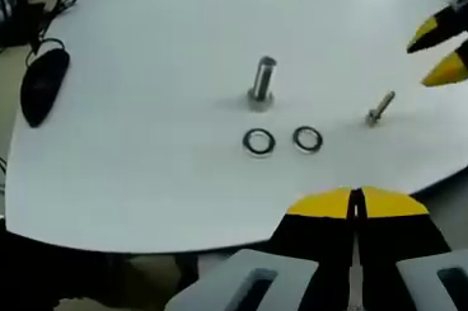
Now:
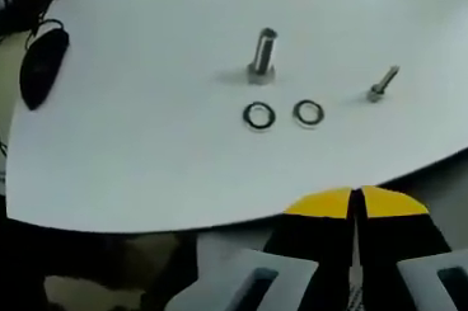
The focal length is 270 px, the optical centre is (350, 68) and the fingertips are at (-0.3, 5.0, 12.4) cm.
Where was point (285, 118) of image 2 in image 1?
[284, 144]
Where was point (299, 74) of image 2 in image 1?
[298, 99]
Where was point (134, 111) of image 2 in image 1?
[134, 134]
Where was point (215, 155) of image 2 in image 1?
[215, 179]
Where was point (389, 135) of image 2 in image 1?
[387, 158]
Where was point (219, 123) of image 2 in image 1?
[218, 148]
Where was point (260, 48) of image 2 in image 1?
[259, 75]
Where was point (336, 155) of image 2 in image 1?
[335, 179]
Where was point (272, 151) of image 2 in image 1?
[271, 176]
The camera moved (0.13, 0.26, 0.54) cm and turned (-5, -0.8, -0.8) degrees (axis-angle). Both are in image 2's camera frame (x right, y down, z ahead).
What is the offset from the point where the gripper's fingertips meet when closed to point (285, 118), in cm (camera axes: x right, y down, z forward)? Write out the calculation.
In image 1: (284, 144)
Lens distortion: small
With the camera's turn undone = (284, 144) rotated by (5, 0.8, 0.8) degrees = (288, 118)
Parallax in x = 288 - 285 = 3 px, too small to triangulate
Estimated depth ≈ 28.7 cm
Right of the camera ≈ -7.1 cm
Down from the camera ≈ 5.5 cm
Offset = (right, down, depth) - fingertips = (-7.1, 5.5, 28.7) - (-0.3, 5.0, 12.4) = (-6.8, 0.5, 16.3) cm
Would closing now pinch that exact spot? no
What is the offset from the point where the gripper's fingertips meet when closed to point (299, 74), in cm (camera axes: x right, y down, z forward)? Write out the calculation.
In image 1: (298, 99)
Lens distortion: small
With the camera's turn undone = (298, 99) rotated by (5, 0.8, 0.8) degrees = (302, 75)
Parallax in x = 302 - 299 = 3 px, too small to triangulate
Estimated depth ≈ 33.5 cm
Right of the camera = (x - centre x) × depth / focal length = (299 - 350) × 33.5 / 270 = -6.3 cm
Down from the camera = (y - centre y) × depth / focal length = (74 - 68) × 33.5 / 270 = 0.7 cm
Offset = (right, down, depth) - fingertips = (-6.3, 0.7, 33.5) - (-0.3, 5.0, 12.4) = (-6.0, -4.3, 21.1) cm
Would closing now pinch that exact spot? no
